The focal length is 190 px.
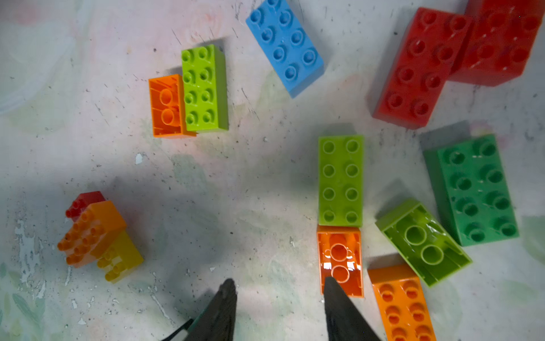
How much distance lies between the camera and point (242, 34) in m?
0.17

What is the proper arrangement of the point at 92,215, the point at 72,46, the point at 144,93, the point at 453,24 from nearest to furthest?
the point at 453,24
the point at 92,215
the point at 144,93
the point at 72,46

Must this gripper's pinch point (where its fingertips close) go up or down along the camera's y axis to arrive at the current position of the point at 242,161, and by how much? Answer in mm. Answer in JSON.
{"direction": "up", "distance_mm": 63}

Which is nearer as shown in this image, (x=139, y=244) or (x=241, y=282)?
(x=241, y=282)

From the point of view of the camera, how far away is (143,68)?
8.20 inches

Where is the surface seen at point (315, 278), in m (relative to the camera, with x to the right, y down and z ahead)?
(0.037, 0.087, 0.174)

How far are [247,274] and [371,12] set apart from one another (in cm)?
23.5

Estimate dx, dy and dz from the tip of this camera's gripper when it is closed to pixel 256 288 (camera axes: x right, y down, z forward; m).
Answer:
(-0.019, 0.055, 0.096)

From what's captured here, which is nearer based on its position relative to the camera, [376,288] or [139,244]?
[376,288]

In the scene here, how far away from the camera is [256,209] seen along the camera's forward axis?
0.18m

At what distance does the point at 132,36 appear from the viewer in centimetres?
20.9

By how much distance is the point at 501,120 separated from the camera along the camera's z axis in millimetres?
129

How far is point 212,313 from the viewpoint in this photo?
0.07 m

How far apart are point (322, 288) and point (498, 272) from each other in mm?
125

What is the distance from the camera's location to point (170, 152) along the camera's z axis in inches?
8.13

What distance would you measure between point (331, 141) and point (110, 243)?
0.807 feet

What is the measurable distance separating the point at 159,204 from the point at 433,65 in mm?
268

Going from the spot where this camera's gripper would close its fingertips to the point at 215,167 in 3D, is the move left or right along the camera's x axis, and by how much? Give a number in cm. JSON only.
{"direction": "left", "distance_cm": 6.0}

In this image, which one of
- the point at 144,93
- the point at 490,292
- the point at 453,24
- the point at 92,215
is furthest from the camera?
the point at 144,93

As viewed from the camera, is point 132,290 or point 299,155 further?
point 132,290

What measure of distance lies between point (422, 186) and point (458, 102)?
0.194ft

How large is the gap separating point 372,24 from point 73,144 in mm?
361

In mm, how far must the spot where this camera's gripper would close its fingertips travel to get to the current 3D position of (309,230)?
83

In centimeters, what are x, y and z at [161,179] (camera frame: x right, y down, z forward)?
(-12.7, 0.4, 21.3)

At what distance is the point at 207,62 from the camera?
162 mm

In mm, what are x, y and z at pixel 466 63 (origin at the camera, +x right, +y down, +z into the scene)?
(119, -65, 118)

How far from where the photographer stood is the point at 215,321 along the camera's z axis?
67 mm
